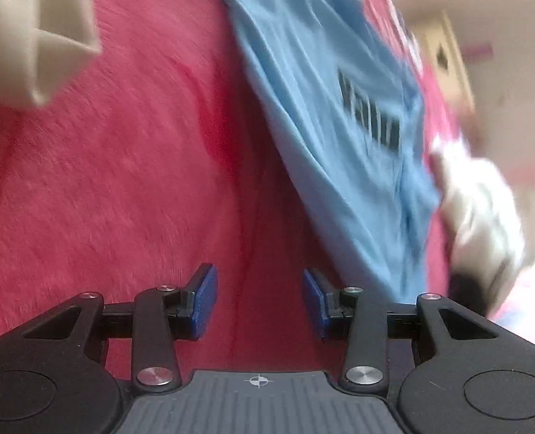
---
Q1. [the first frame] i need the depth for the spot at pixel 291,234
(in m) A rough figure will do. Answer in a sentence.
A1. That's 0.22 meters.

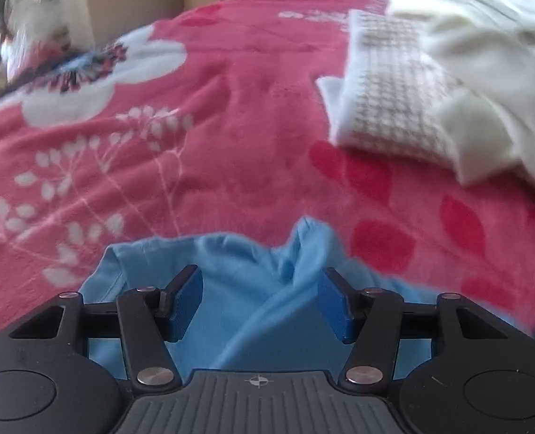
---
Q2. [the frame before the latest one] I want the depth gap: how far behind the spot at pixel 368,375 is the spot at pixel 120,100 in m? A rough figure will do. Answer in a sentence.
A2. That's about 0.07 meters.

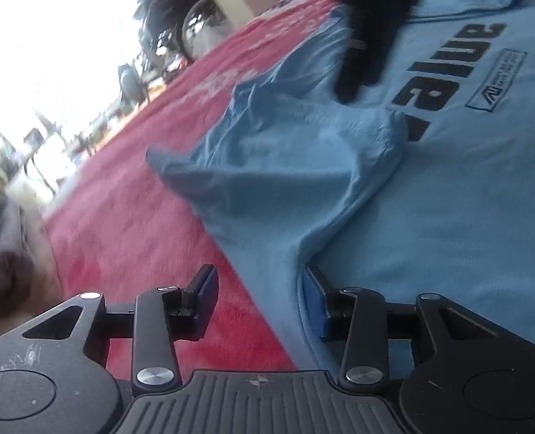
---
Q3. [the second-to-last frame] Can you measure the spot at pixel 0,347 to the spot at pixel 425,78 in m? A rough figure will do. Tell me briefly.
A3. Just about 0.35 meters.

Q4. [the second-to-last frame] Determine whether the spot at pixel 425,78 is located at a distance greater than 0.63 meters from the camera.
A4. Nope

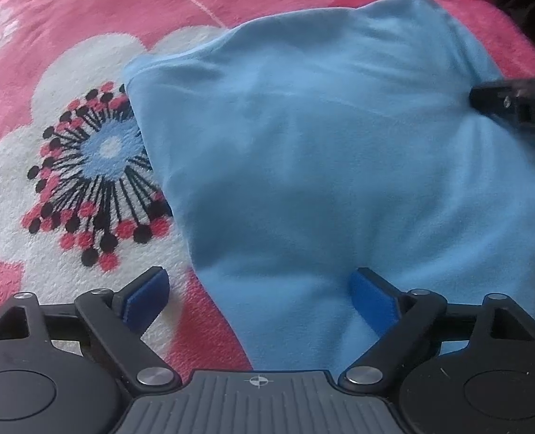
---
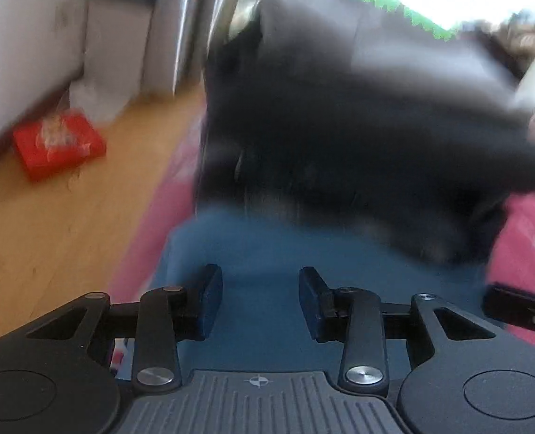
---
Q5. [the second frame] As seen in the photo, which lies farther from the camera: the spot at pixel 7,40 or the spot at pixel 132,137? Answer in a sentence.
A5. The spot at pixel 7,40 is deeper.

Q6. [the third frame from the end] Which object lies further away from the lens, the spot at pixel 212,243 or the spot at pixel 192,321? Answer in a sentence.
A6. The spot at pixel 212,243, it's more distant.

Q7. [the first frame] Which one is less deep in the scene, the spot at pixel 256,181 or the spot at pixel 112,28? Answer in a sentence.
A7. I'd say the spot at pixel 112,28.

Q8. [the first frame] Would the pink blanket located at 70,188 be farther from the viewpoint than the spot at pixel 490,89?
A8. Nope

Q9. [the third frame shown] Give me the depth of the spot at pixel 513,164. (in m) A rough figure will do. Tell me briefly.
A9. About 0.15 meters from the camera.

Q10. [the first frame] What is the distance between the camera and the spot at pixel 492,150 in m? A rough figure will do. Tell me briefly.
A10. Around 1.42 meters.

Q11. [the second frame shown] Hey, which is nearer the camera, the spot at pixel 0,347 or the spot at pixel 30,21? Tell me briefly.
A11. The spot at pixel 0,347, I think.

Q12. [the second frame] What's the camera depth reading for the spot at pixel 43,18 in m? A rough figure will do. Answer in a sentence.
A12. It's 1.05 meters away.

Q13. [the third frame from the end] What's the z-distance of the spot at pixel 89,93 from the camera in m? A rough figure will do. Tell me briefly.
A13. Somewhere near 2.21 meters.

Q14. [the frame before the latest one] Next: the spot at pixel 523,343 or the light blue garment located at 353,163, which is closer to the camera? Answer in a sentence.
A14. The closer one is the spot at pixel 523,343.

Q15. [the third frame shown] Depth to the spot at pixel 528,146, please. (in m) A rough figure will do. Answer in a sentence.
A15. It's roughly 0.15 meters from the lens.

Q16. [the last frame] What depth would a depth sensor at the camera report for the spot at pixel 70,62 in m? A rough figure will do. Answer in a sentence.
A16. I'd say 0.79 meters.

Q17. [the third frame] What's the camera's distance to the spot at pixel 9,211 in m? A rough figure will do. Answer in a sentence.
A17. That's 0.35 meters.

